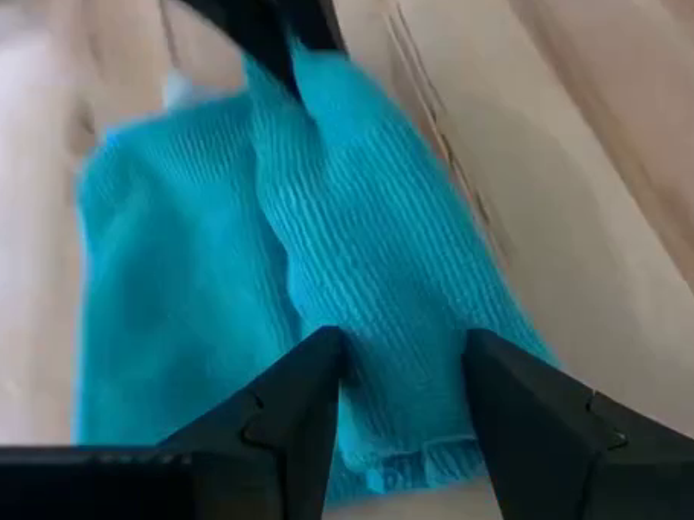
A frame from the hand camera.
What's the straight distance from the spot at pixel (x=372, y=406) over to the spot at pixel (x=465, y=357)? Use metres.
Roughly 0.022 metres.
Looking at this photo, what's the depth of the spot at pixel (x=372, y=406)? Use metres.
Somewhere near 0.105 metres.
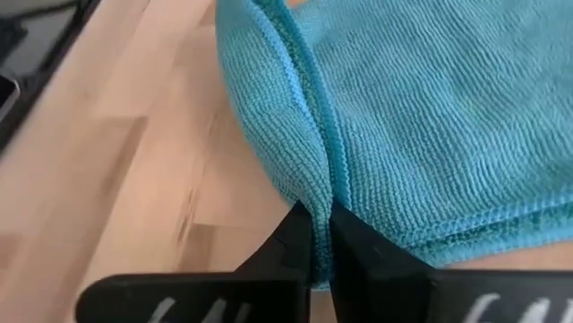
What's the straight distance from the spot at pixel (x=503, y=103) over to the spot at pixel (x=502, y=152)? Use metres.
Roughly 0.023 metres.
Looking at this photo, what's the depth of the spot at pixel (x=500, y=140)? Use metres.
Somewhere near 0.112 metres.
